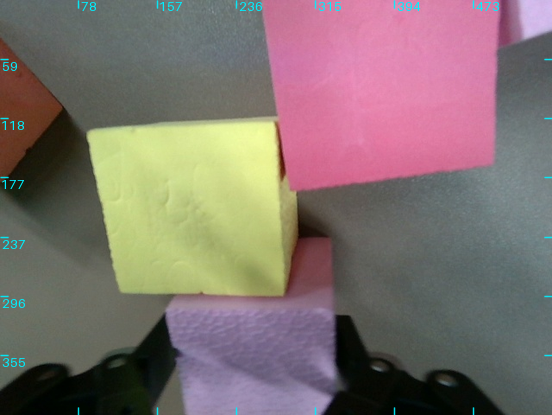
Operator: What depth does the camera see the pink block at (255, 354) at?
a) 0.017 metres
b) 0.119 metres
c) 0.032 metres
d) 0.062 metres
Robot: b
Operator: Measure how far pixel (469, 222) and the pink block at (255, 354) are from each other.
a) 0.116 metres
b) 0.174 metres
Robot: a
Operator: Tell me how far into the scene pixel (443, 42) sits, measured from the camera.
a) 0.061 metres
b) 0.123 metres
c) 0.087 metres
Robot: c
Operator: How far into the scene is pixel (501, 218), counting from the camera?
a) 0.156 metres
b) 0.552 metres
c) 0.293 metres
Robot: a
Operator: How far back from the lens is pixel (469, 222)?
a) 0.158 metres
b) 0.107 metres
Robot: a
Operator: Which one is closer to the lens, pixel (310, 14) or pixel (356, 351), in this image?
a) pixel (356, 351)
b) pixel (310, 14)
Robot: b
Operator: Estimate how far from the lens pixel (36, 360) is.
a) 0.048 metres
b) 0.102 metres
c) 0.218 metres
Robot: c
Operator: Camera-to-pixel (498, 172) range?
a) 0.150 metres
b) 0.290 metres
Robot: a
